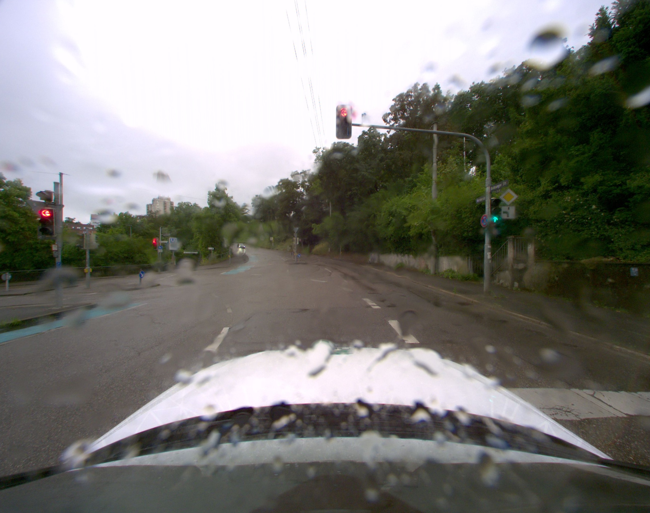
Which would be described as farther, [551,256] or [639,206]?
[551,256]

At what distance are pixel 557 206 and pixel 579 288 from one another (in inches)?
99.0

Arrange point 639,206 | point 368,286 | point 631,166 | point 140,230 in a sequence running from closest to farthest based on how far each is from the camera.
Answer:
point 639,206 → point 631,166 → point 368,286 → point 140,230

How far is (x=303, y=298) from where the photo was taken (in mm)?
8452

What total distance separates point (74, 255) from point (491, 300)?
102ft

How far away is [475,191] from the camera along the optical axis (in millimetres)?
10941

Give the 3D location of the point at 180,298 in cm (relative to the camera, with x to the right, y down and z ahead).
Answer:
(-568, 164, 927)

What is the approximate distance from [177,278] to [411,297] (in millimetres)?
16831

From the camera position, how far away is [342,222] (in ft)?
111

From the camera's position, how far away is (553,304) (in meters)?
6.75

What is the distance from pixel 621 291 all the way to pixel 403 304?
5.11m

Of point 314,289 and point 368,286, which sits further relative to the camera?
point 368,286

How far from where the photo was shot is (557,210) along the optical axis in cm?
745

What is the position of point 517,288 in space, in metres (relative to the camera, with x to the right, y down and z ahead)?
(7.05, 1.25, 9.13)

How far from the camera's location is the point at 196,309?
23.6 ft

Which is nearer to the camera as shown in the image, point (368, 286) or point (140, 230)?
point (368, 286)

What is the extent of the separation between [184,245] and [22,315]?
74.2 metres

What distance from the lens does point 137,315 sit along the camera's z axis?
6797 mm

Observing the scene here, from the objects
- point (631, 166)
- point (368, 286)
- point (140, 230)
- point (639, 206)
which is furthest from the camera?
point (140, 230)

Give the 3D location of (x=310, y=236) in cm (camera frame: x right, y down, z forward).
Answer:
(-421, -407, 5398)

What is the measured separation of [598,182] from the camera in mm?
6869

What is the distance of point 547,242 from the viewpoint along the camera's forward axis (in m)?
7.92

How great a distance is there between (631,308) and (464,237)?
7.04m
